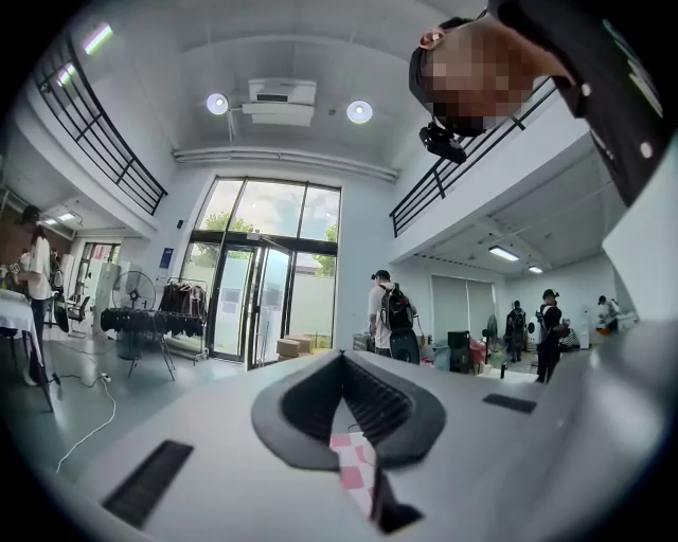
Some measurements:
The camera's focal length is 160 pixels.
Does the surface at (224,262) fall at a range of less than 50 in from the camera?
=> no
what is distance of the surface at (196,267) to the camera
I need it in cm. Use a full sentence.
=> Relative to the camera, the surface at (196,267) sits at a depth of 289.5 cm.
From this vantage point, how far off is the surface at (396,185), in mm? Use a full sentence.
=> Relative to the camera, the surface at (396,185) sits at a depth of 3861 mm.
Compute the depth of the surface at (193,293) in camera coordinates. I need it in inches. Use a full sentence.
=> From where the picture was taken, the surface at (193,293) is about 91.8 in away.
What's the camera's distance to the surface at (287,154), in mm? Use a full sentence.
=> The surface at (287,154) has a depth from the camera of 3257 mm.
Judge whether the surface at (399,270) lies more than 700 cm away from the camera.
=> no
